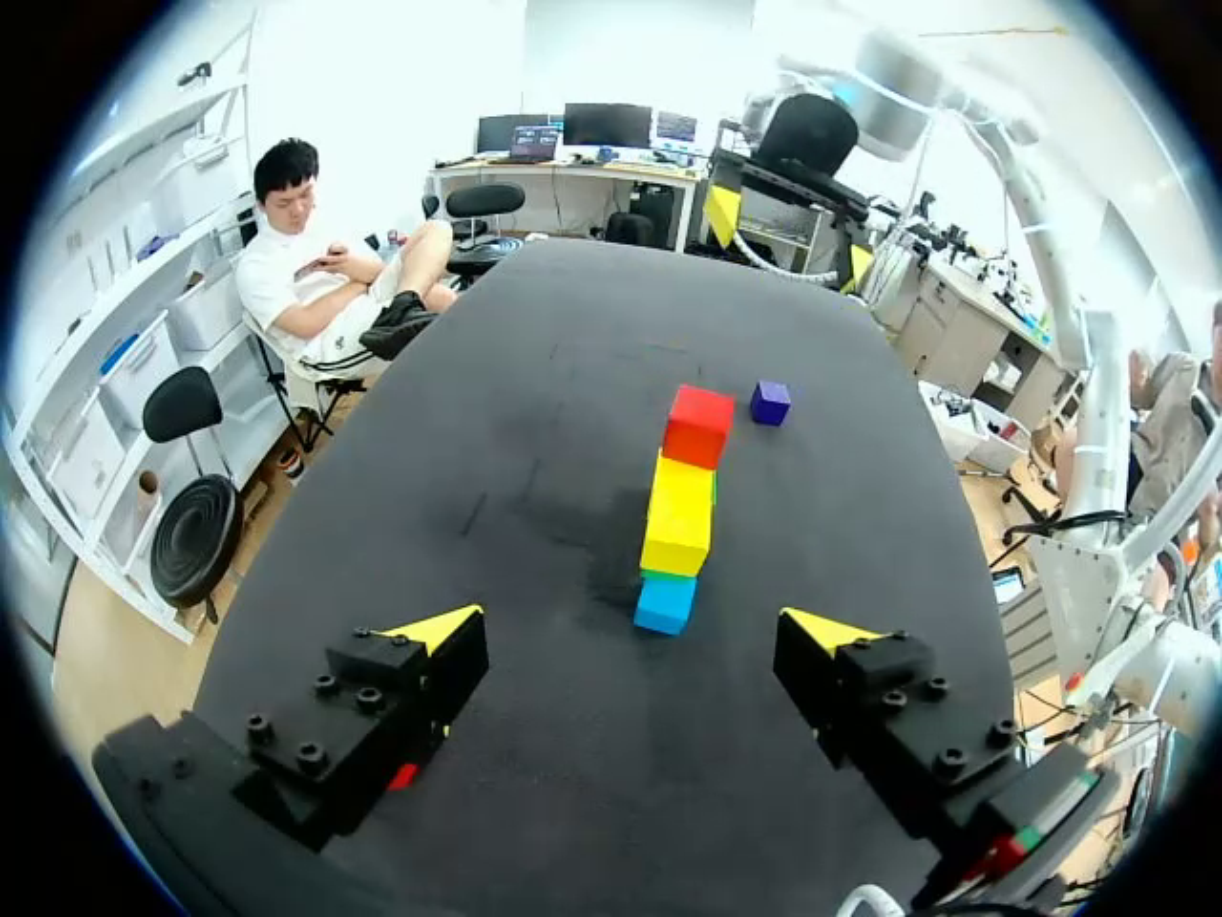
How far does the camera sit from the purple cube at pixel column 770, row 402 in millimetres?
365 millimeters
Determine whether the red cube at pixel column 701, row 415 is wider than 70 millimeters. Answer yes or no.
no
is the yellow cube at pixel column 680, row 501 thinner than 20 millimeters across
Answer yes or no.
no
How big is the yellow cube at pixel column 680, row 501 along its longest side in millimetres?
59 millimeters
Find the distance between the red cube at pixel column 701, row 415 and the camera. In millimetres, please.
204 millimeters
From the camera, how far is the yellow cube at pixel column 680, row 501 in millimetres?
203 millimeters
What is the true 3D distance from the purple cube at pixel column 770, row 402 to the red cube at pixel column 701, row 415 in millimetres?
192 millimeters
